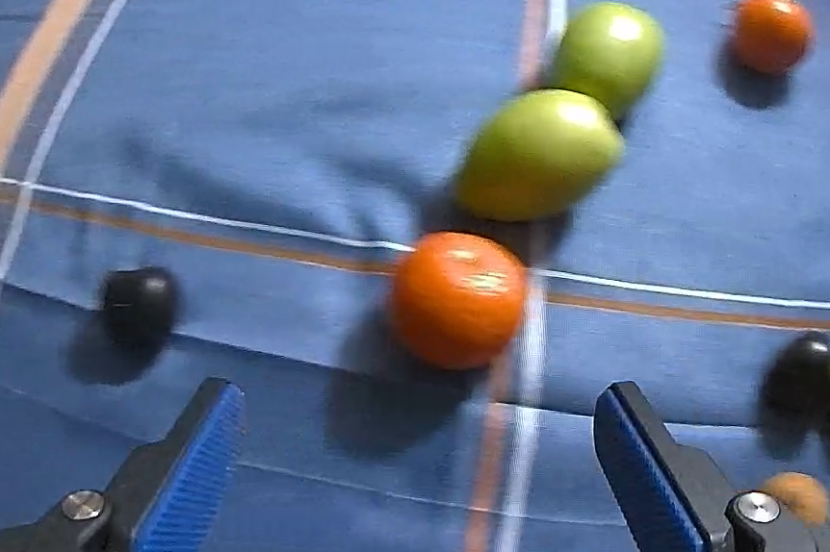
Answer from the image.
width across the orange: 4 cm
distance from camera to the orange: 15 cm
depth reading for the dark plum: 16 cm
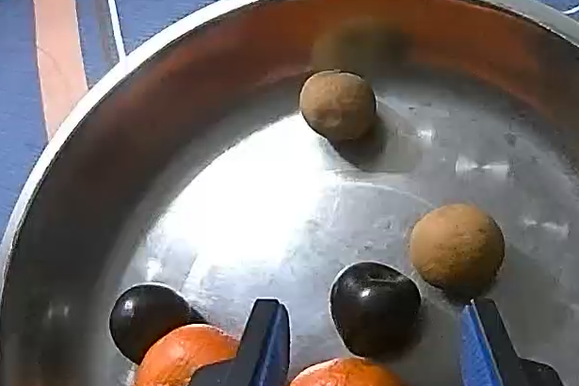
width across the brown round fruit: 3 cm
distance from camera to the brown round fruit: 15 cm
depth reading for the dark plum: 15 cm
